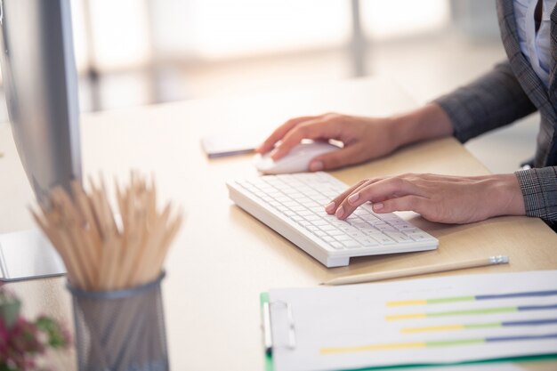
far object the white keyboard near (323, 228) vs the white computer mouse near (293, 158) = white computer mouse
